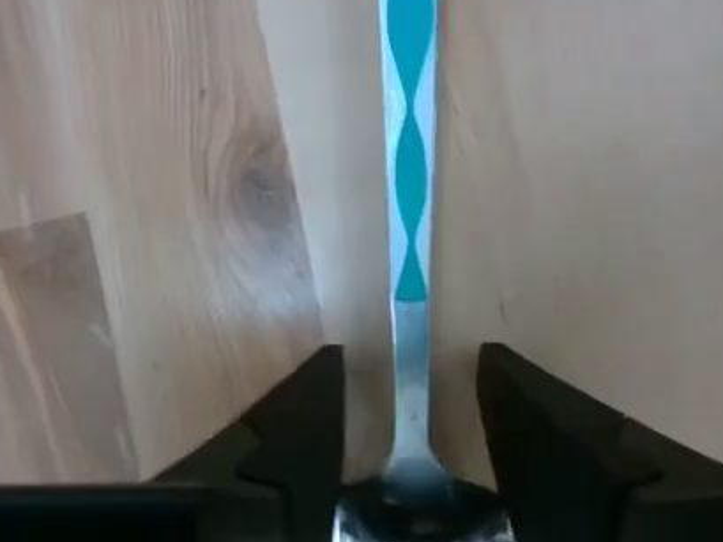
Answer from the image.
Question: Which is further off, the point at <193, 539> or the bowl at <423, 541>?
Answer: bowl at <423, 541>

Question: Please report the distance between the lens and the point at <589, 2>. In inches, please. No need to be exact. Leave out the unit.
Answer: 4

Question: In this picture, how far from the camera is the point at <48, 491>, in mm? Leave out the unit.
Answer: 36

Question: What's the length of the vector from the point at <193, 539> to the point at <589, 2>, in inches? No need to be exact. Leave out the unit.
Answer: 4

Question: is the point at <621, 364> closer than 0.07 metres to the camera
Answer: no

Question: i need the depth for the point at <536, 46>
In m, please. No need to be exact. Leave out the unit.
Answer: 0.10

